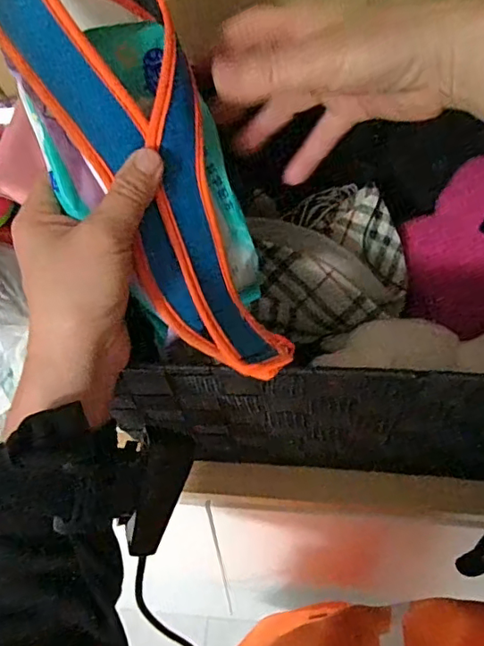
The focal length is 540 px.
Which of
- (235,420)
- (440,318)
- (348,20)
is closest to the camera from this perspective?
(348,20)

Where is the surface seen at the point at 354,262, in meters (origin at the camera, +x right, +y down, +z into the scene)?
(0.096, -0.051, 0.472)

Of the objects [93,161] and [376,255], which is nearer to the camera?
[93,161]

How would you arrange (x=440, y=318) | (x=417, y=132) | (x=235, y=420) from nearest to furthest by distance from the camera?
(x=235, y=420), (x=440, y=318), (x=417, y=132)

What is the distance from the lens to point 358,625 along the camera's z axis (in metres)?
0.294

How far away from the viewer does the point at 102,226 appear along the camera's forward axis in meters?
0.270

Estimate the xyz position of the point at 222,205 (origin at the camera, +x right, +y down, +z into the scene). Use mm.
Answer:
(-12, -73, 343)

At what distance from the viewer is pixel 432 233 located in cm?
49.4

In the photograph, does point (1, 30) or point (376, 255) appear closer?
point (1, 30)

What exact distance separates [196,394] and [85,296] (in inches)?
4.40

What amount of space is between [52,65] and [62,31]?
0.63 inches

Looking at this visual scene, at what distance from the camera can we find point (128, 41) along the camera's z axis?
0.340 m

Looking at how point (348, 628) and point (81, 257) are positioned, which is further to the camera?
point (348, 628)

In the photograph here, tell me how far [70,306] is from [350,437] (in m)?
0.223

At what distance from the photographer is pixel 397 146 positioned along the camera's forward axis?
53.0 cm

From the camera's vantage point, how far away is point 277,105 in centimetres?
36.9

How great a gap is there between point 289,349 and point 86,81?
17.4cm

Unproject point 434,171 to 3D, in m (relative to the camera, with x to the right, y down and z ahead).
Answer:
(0.179, -0.140, 0.524)

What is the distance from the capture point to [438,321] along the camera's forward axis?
469mm

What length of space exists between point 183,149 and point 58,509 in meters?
0.205

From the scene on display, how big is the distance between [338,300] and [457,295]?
97 mm

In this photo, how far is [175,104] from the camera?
304 mm

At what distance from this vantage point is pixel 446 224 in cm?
48.8
